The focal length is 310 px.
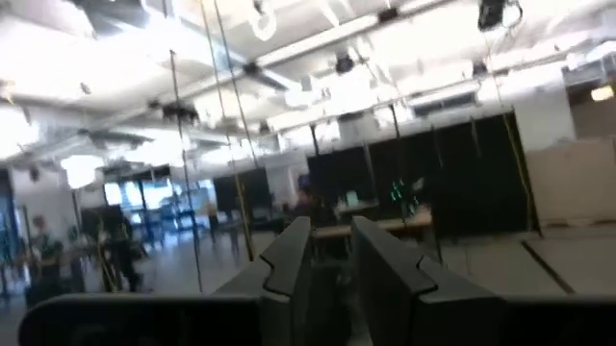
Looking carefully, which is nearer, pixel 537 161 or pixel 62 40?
pixel 62 40

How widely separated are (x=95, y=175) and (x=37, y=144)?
87.6 cm

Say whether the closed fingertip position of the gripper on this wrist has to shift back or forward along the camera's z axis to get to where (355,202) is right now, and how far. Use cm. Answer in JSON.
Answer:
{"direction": "forward", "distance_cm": 275.8}

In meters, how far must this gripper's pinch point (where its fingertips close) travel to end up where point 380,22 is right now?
2.952

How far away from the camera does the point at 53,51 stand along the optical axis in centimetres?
338.0

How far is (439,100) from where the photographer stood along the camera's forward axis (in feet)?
13.888

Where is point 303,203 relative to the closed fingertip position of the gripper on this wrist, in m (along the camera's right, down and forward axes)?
(-0.032, 0.273, 3.107)

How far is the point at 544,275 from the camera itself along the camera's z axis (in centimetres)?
277.7

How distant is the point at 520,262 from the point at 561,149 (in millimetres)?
1574

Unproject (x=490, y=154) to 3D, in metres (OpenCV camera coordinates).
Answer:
(2.234, -0.252, 3.733)

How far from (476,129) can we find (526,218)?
1.188 meters

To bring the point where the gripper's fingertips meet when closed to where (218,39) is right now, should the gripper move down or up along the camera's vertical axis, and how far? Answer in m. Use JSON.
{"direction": "up", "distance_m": 1.437}

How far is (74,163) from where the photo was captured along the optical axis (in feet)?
14.989

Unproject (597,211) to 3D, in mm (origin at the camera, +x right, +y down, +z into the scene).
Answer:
(3332, 422, 3515)

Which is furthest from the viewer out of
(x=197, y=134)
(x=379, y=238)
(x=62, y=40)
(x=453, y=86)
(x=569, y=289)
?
(x=197, y=134)

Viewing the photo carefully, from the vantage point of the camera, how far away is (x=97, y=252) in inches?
170.39

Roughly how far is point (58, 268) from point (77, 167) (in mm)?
1439

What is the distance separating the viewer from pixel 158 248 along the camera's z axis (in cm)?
435.8

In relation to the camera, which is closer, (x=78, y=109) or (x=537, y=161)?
(x=537, y=161)

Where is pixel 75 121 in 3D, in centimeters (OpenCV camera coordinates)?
(-352.3, -82.0, 471.3)

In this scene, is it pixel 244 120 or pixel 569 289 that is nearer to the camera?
pixel 569 289

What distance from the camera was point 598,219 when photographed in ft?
11.498

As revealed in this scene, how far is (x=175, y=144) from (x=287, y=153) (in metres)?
1.700

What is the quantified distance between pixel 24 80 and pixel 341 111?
13.254ft

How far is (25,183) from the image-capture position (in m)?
4.427

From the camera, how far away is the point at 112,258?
4329 millimetres

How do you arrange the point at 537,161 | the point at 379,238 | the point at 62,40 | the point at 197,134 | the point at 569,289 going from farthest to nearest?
the point at 197,134 → the point at 537,161 → the point at 62,40 → the point at 569,289 → the point at 379,238
